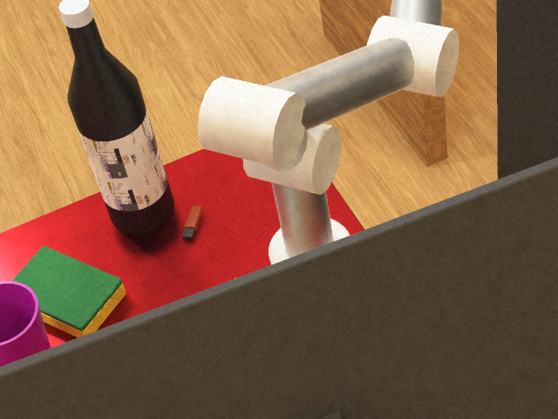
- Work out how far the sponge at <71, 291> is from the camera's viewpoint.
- 1.30 m
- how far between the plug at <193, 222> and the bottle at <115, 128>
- 0.16 m
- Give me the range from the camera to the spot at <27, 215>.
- 2.75 m
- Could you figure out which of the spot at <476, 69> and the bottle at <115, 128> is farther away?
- the spot at <476, 69>
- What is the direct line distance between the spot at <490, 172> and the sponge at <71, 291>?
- 1.51 m
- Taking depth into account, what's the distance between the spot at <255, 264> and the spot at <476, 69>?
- 1.66 m
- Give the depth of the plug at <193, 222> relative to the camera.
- 1.37 m
